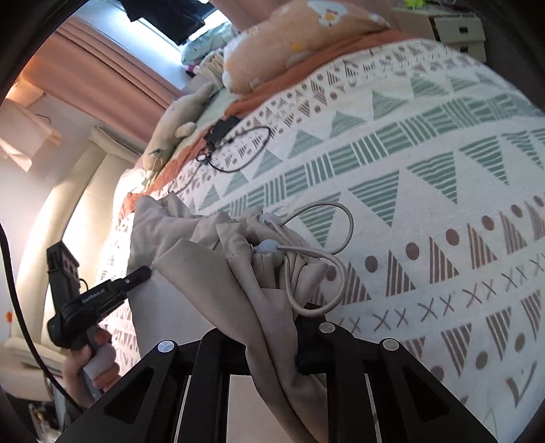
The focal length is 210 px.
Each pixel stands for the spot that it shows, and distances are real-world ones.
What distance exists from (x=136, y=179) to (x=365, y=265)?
4.696ft

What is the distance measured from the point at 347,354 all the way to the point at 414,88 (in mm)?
387

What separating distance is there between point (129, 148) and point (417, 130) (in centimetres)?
191.6

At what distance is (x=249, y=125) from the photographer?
19.99 inches

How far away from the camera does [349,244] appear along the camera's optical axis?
22.1 cm

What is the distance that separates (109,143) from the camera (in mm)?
1226

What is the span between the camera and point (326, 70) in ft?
1.236

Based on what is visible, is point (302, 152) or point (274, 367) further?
point (302, 152)

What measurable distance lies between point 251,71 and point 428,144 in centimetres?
67.9

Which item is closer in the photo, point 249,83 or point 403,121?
point 403,121

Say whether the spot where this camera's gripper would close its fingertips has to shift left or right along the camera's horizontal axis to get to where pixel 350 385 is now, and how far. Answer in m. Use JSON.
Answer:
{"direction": "right", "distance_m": 0.021}

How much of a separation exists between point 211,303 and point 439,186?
0.246 metres

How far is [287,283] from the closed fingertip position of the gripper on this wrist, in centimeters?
3.7

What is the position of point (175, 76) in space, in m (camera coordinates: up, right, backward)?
(1.189, -0.749, -1.106)

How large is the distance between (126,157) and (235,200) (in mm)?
1631

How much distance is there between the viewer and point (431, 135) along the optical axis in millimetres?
198

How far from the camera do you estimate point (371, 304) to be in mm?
179

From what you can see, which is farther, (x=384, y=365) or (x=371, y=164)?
(x=371, y=164)

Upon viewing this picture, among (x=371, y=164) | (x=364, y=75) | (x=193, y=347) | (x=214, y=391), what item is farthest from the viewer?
(x=364, y=75)

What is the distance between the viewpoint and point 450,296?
0.132 metres

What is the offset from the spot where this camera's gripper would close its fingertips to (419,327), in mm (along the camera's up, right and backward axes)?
(-45, 126, -10)

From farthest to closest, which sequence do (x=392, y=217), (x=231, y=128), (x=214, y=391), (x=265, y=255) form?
1. (x=231, y=128)
2. (x=392, y=217)
3. (x=265, y=255)
4. (x=214, y=391)

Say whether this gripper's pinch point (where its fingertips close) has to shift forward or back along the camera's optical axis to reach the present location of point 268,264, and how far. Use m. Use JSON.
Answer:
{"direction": "back", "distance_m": 0.032}

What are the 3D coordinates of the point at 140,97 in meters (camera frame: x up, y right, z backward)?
(0.978, -0.959, -1.019)

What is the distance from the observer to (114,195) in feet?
3.922

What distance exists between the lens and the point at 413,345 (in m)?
0.135

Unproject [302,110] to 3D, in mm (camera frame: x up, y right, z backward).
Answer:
(266, 58, -389)
